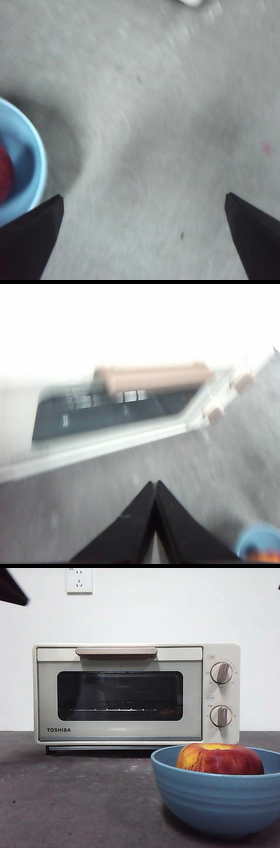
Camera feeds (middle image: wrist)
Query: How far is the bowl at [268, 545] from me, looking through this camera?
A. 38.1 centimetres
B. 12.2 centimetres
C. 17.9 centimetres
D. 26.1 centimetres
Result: A
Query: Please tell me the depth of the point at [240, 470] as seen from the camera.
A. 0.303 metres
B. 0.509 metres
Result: B
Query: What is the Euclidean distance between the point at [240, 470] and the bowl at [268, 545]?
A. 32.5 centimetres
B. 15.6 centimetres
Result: B
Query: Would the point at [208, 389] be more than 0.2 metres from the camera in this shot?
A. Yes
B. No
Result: A
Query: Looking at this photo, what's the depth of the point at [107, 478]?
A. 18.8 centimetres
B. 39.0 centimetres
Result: B
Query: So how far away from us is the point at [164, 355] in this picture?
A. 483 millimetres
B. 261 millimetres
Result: B
